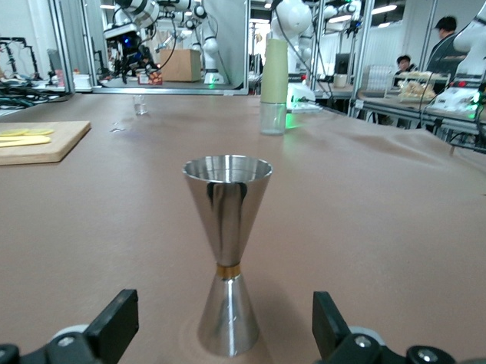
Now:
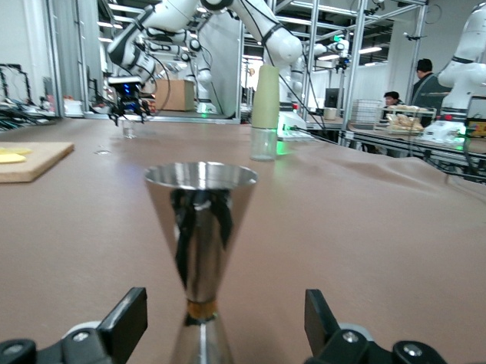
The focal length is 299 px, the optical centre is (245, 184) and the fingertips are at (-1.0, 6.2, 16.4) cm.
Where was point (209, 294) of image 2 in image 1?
[233, 258]
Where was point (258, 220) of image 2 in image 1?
[269, 194]
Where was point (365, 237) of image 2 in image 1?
[368, 210]
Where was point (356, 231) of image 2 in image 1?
[360, 203]
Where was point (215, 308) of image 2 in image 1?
[239, 270]
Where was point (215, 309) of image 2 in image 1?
[239, 272]
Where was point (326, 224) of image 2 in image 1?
[332, 198]
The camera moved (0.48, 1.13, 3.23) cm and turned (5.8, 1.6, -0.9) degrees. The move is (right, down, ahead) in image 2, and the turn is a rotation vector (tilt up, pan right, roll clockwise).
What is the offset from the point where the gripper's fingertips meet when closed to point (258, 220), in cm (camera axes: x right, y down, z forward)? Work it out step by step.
Same point in image 1: (269, 194)
Lens distortion: small
With the camera's turn undone = (269, 194) rotated by (-5.8, -1.6, 0.9) degrees = (260, 225)
Disparity in y = 225 - 220 = 5 px, too small to triangulate
Depth by eye ≈ 38.3 cm
Right of the camera = (x - centre x) × depth / focal length = (258 - 245) × 38.3 / 299 = 1.7 cm
Down from the camera = (y - centre y) × depth / focal length = (220 - 184) × 38.3 / 299 = 4.6 cm
From the fingertips = (right, down, depth) - fingertips = (1.7, 4.6, 38.3) - (-1.0, 6.2, 16.4) = (2.7, -1.6, 21.9) cm
If I closed now, would that point be between the fingertips? no
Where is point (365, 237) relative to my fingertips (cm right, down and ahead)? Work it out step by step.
Same point in image 1: (368, 210)
Lens distortion: small
With the camera's turn undone = (368, 210) rotated by (-5.8, -1.6, 0.9) degrees = (359, 242)
Disparity in x = 359 - 365 = -6 px, too small to triangulate
Depth by eye ≈ 34.7 cm
Right of the camera ≈ 14.1 cm
Down from the camera ≈ 6.3 cm
From the fingertips = (right, down, depth) - fingertips = (14.1, 6.3, 34.7) - (-1.0, 6.2, 16.4) = (15.1, 0.1, 18.3) cm
If I closed now, would that point be between the fingertips? no
